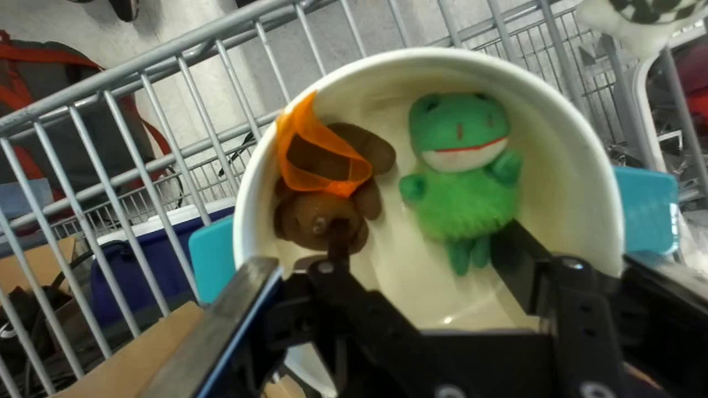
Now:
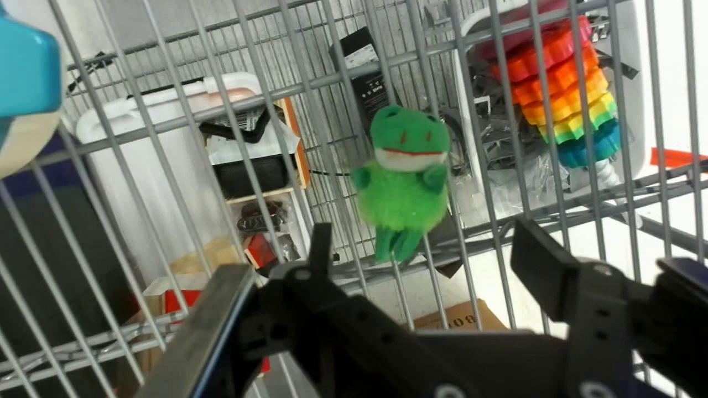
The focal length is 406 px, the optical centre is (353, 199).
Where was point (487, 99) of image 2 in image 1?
[677, 134]
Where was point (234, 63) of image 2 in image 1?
hidden
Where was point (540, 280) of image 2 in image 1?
on the gripper
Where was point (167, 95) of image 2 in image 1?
hidden
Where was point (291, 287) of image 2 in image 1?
on the gripper
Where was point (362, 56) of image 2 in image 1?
hidden
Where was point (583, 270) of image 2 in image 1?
on the gripper
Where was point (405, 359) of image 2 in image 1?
on the gripper
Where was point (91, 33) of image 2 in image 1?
[245, 118]
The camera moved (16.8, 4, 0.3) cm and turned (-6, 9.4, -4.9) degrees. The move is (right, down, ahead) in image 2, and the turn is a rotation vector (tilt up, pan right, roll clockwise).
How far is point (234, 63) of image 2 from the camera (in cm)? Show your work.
Match in image 1: hidden, so can't triangulate
Depth by eye ~ 79.3 cm
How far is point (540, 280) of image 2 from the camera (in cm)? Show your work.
Match in image 1: it moves with the camera, so can't triangulate
Depth by eye ~ 15.7 cm
